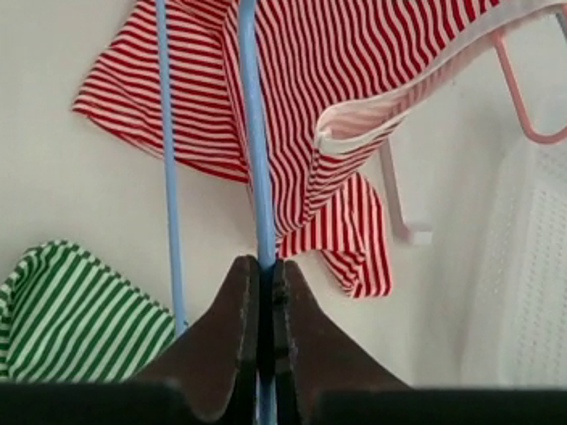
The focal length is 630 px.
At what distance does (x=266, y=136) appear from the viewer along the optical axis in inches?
20.43

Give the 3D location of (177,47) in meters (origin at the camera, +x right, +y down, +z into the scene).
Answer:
(-0.099, -0.155, 0.583)

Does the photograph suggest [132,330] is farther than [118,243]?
No

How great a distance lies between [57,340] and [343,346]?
41.0cm

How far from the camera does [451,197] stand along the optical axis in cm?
67.8

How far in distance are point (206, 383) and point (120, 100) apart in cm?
51.2

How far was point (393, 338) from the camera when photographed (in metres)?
0.59

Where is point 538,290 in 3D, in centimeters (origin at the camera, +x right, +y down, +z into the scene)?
(27.4, 8.3, 67.5)

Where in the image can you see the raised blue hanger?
[255, 73]

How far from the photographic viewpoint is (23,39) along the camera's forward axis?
55.0 cm

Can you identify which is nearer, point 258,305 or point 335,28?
point 258,305

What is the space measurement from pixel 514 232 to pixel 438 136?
13.9 cm

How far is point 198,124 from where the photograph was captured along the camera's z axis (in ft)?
1.89

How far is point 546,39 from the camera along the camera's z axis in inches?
33.05

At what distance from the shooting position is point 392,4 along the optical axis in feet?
1.27

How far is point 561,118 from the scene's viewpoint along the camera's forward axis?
2.169 ft

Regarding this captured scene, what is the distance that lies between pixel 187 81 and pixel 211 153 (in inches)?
2.84

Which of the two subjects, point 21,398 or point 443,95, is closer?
point 21,398
